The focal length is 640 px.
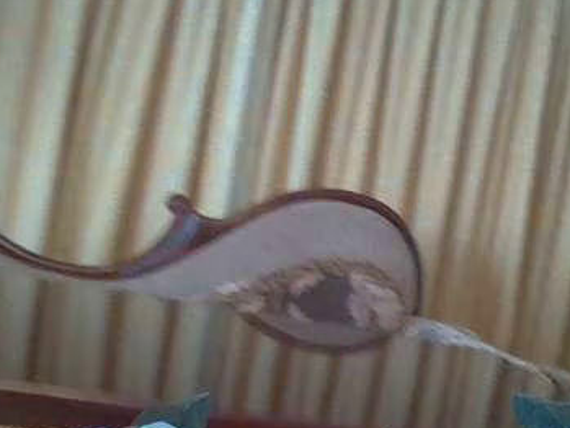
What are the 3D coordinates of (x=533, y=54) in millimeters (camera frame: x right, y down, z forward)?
(1060, -680, 2703)

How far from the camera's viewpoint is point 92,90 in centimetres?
250.8

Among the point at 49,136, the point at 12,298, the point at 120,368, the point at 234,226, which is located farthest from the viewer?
the point at 49,136

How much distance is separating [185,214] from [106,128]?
704 mm

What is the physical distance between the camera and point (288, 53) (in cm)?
260.2

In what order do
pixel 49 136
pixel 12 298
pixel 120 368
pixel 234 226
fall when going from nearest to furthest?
pixel 120 368
pixel 12 298
pixel 234 226
pixel 49 136

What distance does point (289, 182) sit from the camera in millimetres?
2558

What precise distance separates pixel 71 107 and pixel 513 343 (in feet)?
6.465

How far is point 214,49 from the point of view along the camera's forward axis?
2.531m

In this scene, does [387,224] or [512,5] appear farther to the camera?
[512,5]

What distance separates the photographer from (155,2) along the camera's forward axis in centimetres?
251.7

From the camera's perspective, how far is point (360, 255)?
1.965 meters

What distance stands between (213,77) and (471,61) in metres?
1.068

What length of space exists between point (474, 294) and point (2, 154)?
1.949 meters

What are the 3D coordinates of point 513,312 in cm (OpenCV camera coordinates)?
(95.6, 41.3, 259.1)

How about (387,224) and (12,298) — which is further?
(387,224)

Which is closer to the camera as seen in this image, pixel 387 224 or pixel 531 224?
pixel 387 224

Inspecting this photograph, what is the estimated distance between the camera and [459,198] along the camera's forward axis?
8.725 feet

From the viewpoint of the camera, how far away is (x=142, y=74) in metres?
2.500

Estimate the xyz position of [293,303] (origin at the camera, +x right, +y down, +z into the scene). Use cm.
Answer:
(2.4, 24.2, 172.6)

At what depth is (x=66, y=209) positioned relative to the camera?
97.83 inches

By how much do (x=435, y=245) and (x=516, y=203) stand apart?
0.395m

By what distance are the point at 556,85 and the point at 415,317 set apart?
4.413 feet
